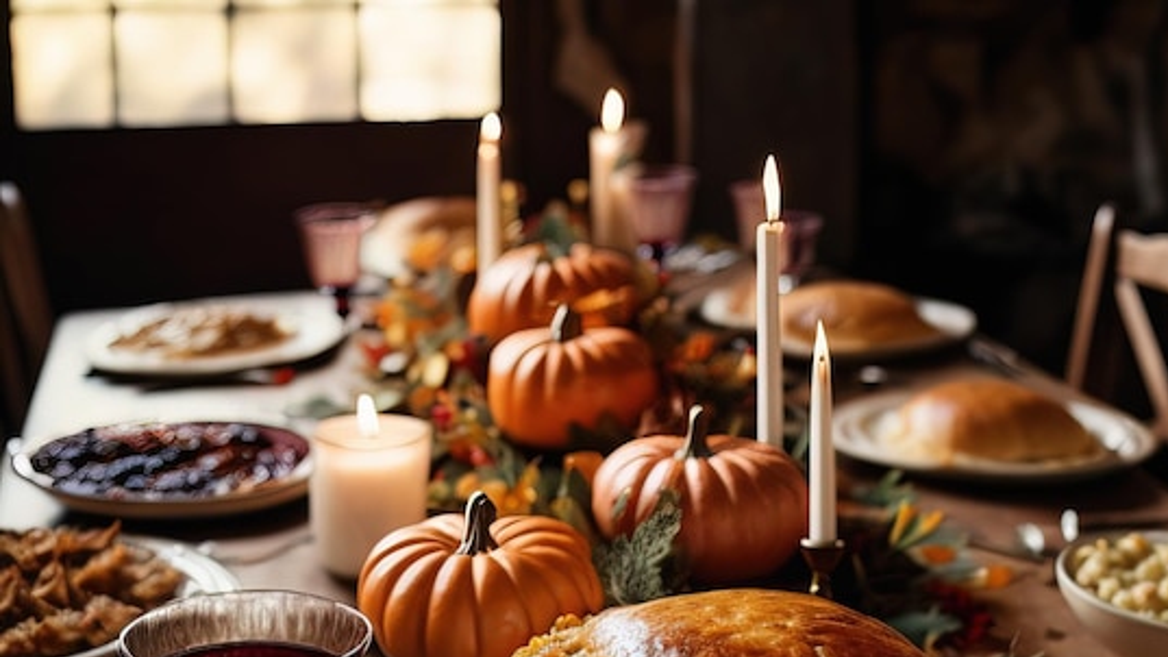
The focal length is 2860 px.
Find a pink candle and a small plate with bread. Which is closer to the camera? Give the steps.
Pink candle: pixel (771, 314), depth ≈ 174.8 cm
Small plate with bread: pixel (990, 429), depth ≈ 210.5 cm
Depths: 174.8 < 210.5
Closer to the camera: pink candle
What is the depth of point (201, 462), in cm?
206.0
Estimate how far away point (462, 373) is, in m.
2.250
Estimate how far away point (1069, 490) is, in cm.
210.7
